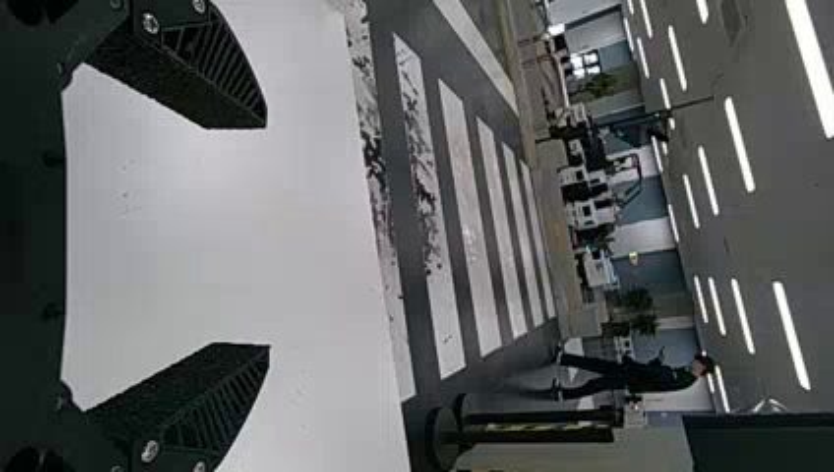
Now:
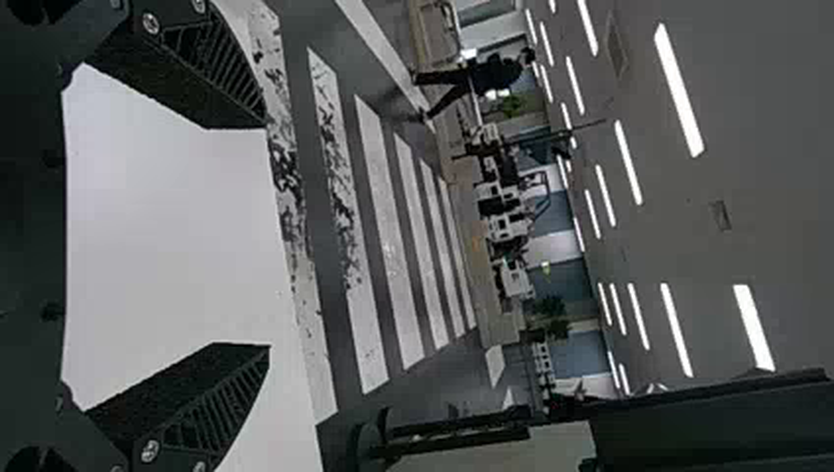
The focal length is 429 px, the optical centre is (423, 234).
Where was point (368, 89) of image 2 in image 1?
[452, 72]
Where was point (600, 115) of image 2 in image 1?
[707, 92]
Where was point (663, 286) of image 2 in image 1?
[777, 284]
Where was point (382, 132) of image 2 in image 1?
[465, 116]
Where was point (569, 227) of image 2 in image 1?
[662, 214]
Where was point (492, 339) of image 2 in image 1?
[572, 330]
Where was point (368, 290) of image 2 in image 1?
[448, 275]
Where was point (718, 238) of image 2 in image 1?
out of view
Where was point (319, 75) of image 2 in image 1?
[404, 61]
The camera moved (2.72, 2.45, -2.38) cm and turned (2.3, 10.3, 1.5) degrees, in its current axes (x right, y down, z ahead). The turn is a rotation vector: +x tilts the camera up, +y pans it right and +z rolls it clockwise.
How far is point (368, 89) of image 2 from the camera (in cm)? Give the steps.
Same point in image 1: (452, 72)
Lens distortion: small
With the camera's turn undone = (452, 72) rotated by (-2.3, -10.3, -1.5) degrees = (371, 91)
Disparity in x = 371 − 368 = 3 px, too small to triangulate
Depth by eye ≈ 394.7 cm
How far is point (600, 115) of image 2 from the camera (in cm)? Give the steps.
Same point in image 1: (707, 92)
Lens distortion: small
With the camera's turn undone = (707, 92) rotated by (-2.3, -10.3, -1.5) degrees = (601, 117)
Disparity in y = 117 − 115 = 2 px, too small to triangulate
Depth by eye ≈ 710.9 cm
